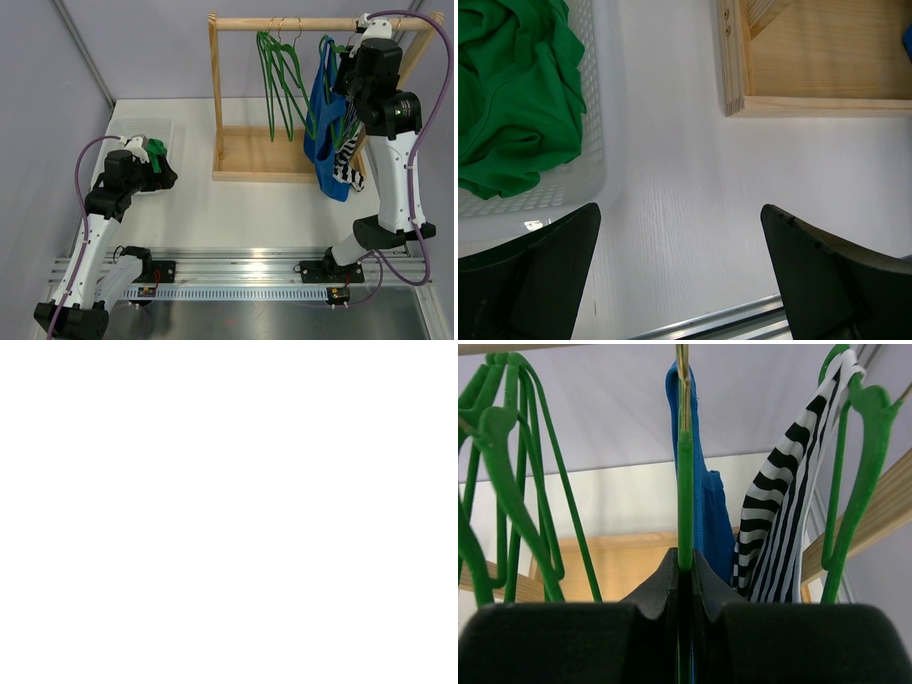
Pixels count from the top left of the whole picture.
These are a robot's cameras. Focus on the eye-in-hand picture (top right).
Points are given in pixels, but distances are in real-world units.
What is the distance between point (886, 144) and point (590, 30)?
1.632ft

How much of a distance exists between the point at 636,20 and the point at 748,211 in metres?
0.290

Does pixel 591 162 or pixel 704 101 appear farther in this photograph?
pixel 704 101

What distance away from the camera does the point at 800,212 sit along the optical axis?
1.348ft

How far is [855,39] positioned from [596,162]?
18.49 inches

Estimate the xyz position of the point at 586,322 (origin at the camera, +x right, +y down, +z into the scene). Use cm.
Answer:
(-11.3, 17.1, 31.1)

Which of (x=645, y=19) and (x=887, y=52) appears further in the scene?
(x=887, y=52)

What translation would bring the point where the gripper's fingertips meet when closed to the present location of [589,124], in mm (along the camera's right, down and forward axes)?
(-90, -65, 114)

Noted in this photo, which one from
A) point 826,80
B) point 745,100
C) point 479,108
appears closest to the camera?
point 479,108

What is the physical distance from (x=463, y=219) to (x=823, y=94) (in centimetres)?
47.0

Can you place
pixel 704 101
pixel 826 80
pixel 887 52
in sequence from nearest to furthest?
pixel 704 101 → pixel 826 80 → pixel 887 52

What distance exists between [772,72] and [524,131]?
1.086ft

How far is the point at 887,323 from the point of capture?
61 millimetres

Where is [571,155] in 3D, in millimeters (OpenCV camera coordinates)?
(-109, -16, 260)

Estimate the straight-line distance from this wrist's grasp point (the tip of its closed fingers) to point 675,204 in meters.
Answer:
0.203

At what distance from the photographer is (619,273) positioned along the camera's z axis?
325 mm

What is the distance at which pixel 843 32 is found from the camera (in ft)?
1.475

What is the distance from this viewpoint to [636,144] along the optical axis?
0.339 metres

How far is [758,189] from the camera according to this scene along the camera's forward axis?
390 mm

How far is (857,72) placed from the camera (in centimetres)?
45.6

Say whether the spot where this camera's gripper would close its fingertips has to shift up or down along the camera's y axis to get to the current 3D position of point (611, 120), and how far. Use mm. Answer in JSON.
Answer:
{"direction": "up", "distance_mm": 63}

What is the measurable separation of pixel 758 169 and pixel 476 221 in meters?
0.322

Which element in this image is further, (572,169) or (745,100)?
(745,100)

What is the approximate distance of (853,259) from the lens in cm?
7.3

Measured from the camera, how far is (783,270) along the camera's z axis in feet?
0.385

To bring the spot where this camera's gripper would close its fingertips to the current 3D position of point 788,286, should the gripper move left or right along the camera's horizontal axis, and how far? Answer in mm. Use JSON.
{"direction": "right", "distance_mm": 44}

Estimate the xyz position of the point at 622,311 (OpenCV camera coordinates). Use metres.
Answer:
(-0.075, 0.164, 0.324)
